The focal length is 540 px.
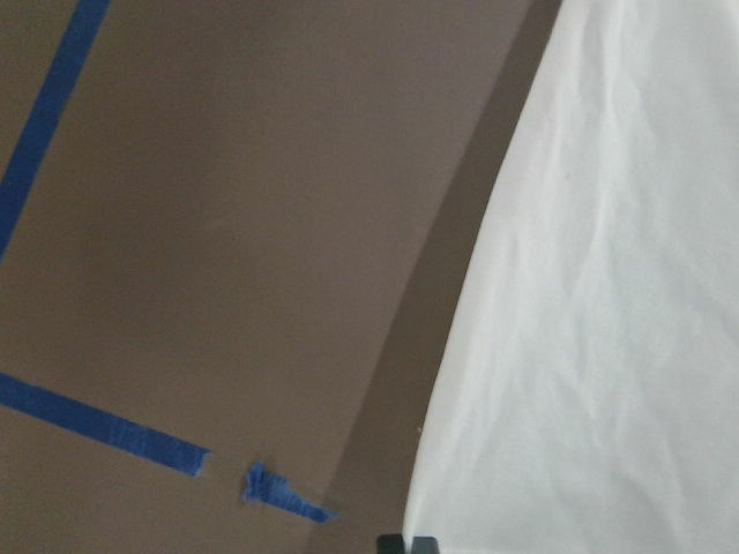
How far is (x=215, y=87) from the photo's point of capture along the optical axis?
187 mm

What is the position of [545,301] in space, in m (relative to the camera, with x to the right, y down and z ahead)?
(0.063, 0.008, 0.194)

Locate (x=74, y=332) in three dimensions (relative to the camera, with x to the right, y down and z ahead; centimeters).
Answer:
(-10.0, 1.8, 18.2)

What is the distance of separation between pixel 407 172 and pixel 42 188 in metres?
0.12

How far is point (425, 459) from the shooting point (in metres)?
0.19

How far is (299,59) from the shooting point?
0.618 feet

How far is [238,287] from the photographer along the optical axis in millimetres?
185

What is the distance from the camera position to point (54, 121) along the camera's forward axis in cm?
18.3

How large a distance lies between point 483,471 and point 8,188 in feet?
0.63

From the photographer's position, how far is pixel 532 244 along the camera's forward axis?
193mm

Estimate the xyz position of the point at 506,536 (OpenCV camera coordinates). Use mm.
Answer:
(49, 91, 191)

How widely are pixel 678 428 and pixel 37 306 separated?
230 mm

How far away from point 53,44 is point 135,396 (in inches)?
4.90

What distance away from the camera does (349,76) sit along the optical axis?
18.9cm

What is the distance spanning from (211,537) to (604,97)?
0.680 feet

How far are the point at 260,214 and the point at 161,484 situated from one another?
0.10 metres

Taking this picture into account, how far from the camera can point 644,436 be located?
195mm

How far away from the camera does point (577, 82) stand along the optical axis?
7.56 inches
